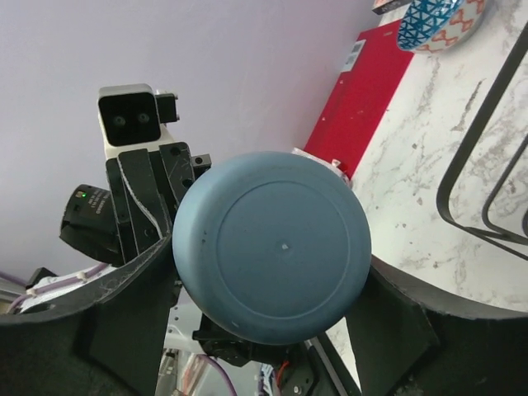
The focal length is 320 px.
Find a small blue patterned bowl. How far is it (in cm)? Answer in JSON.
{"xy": [431, 21], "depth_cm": 44.4}
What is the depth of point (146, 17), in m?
0.619
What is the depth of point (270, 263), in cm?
9.2
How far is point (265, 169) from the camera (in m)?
0.094
